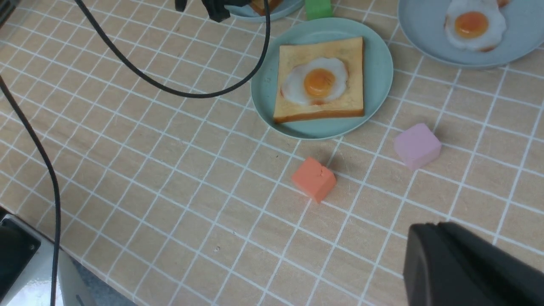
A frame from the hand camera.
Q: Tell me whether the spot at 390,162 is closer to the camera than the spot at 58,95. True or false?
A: true
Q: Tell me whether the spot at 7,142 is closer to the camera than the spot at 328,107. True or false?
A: false
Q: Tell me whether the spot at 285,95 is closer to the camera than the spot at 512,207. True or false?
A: false
